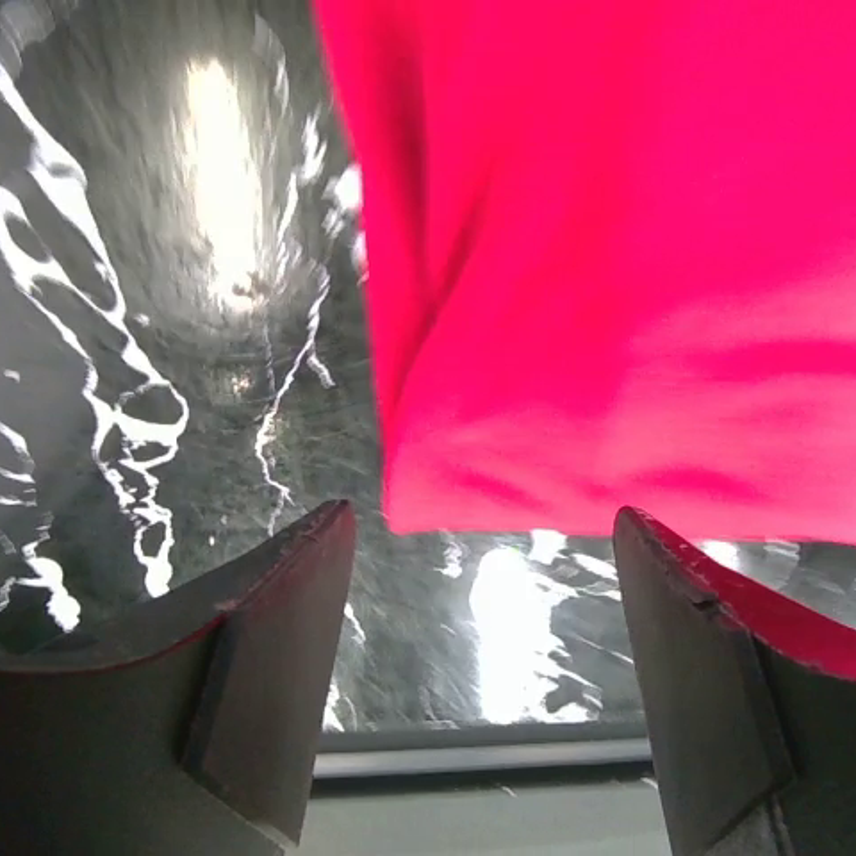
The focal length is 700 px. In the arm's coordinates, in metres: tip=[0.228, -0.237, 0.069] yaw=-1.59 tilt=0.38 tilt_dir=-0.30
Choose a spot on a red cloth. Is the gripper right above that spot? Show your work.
Red cloth: at (714, 263)
Going straight down, the gripper lands at: (469, 434)
Gap right in the picture ≈ 0.061 m
Gap up in the picture ≈ 0.044 m
Picture right, in the arm's axes = (cos(yaw), sin(yaw)) = (cos(-1.59), sin(-1.59)) = (-0.019, -1.000)
Picture up, in the arm's axes = (-sin(yaw), cos(yaw)) = (1.000, -0.019)
Move = gap right · picture right + gap up · picture up = 0.061 · (-0.019, -1.000) + 0.044 · (1.000, -0.019) = (0.043, -0.062) m
New position = tip + move = (0.228, -0.237) + (0.043, -0.062) = (0.271, -0.299) m
Distance to move = √(0.043² + (-0.062)²) = 0.075 m
Lined up (within 0.02 m)? 0.075 ≥ 0.02, so no
